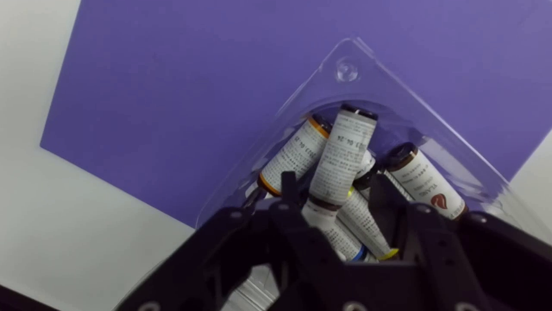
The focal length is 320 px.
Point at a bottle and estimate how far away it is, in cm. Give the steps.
Pixel: (338, 167)
Edges: (323, 208), (360, 109)
Apparent span = √((360 − 323)² + (208 − 109)²) = 106 px
True span ≈ 6.6 cm
Distance = focal length × true span ÷ apparent span = 320 × 6.6 ÷ 106 = 19.9 cm
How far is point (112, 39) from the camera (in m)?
0.228
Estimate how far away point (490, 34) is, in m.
0.201
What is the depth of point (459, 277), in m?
0.081
